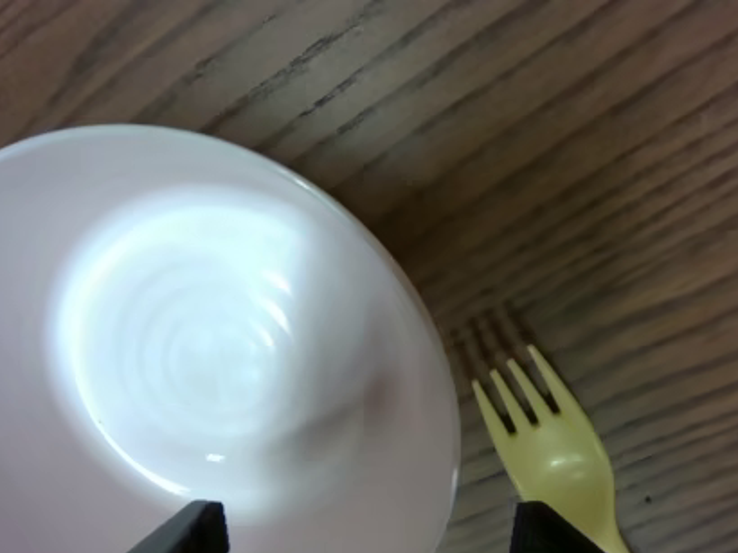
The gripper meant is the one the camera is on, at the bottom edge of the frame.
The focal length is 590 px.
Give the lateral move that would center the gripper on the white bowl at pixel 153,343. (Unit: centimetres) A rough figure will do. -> Approximately 5 cm to the left.
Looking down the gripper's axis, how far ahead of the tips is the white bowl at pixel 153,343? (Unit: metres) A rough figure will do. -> Roughly 0.06 m ahead of the tips.
